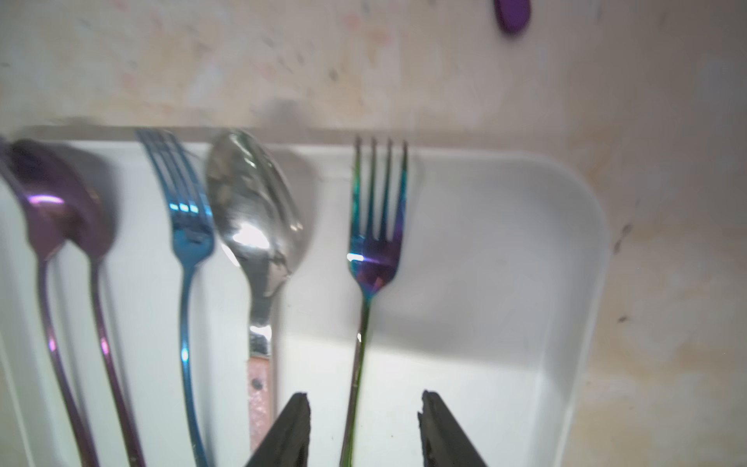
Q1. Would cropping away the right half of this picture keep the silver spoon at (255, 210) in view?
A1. Yes

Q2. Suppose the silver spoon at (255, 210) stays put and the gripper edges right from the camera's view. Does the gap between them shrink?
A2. No

